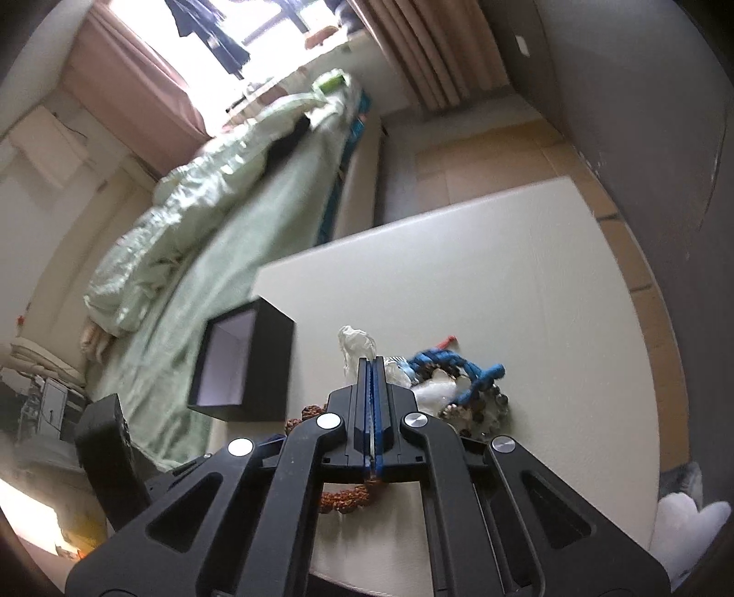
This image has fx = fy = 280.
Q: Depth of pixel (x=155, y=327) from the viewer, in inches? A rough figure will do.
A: 23 in.
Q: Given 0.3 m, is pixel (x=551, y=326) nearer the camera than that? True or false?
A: True.
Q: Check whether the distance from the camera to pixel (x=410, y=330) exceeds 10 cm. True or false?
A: True.
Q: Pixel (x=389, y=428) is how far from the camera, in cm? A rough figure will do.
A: 8 cm.
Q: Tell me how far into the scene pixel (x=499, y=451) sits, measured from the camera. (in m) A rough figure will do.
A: 0.06 m.
